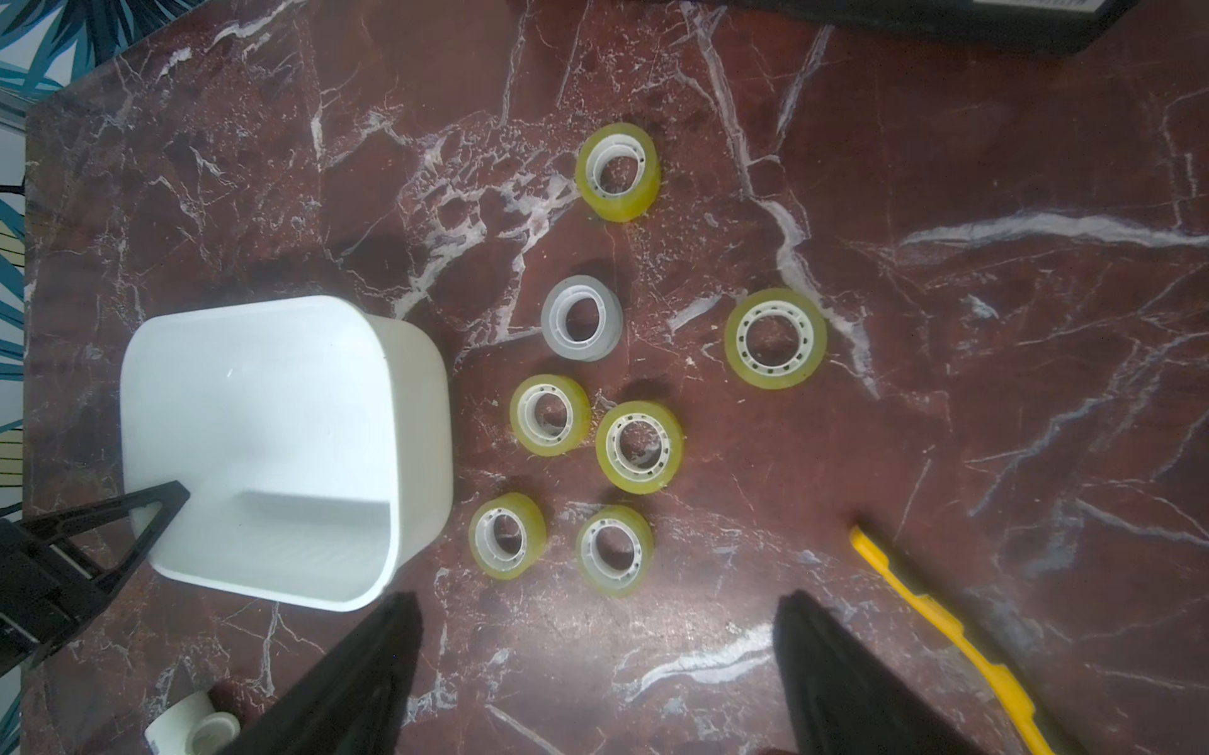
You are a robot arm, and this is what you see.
1. Determine the physical width of the yellow tape roll @ x=619, y=139.
0.047 metres
2. Where along the depth axis is the yellow tape roll @ x=619, y=139, counting from the camera?
0.249 metres
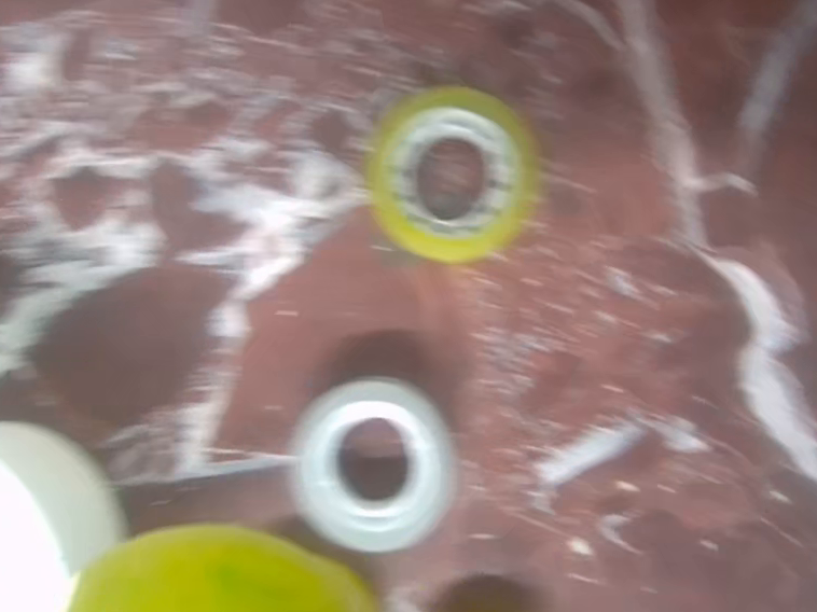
3. Where along the depth axis is the yellow tape roll @ x=451, y=111, counting from the camera?
0.215 metres
